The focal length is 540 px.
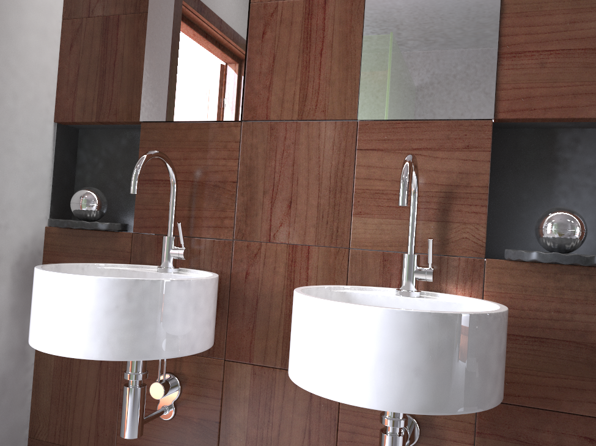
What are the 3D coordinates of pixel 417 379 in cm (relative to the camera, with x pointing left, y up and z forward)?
(-19, -25, 87)

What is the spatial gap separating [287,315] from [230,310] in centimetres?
16

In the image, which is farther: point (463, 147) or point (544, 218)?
point (463, 147)

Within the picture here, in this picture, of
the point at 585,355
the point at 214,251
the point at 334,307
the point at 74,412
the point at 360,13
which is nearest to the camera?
the point at 334,307

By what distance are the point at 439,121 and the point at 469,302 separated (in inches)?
16.8

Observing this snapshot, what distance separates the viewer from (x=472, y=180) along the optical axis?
4.09 feet

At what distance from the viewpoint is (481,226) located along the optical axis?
4.05ft

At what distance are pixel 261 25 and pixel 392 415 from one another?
1017 mm

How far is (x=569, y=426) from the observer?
1158 millimetres

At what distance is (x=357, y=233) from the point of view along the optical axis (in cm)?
133

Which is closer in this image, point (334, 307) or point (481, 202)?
point (334, 307)

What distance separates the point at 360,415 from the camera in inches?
51.4

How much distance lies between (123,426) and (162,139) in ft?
2.49

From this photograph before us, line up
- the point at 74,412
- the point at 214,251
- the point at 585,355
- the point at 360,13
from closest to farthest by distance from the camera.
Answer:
the point at 585,355 < the point at 360,13 < the point at 214,251 < the point at 74,412

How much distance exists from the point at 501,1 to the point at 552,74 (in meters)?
0.21

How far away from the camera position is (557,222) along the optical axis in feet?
3.71

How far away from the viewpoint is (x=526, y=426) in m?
1.19

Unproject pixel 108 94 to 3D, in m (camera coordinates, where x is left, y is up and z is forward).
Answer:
(0.56, 0.38, 1.59)

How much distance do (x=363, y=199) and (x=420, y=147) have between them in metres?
0.18

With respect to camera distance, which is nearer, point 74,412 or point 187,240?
point 187,240

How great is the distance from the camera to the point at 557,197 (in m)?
1.29

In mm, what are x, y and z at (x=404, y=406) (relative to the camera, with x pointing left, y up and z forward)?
(-172, -295, 874)

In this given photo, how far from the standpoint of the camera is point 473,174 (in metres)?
1.24
